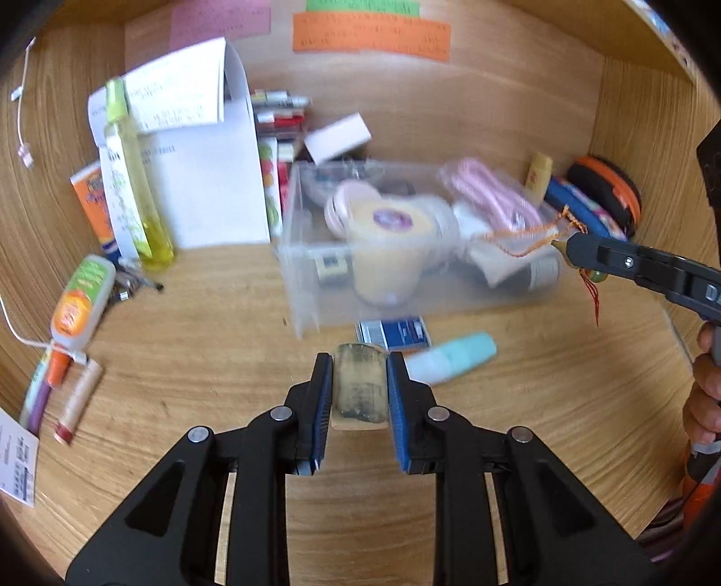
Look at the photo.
<question>how far away is the soiled eraser at (361, 383) from the camera in this shot
Use mm. No need to be exact.</question>
<answer>110 mm, roughly.</answer>
<question>Relative to the surface at (564, 432), how far back does the surface at (322, 116) sit? Use mm. No need to be exact.</question>
<answer>Depth difference is 179 mm.</answer>
<question>Depth estimate for the surface at (540, 327), please. Use mm. No need to be exact.</question>
<answer>It's 208 mm away.</answer>
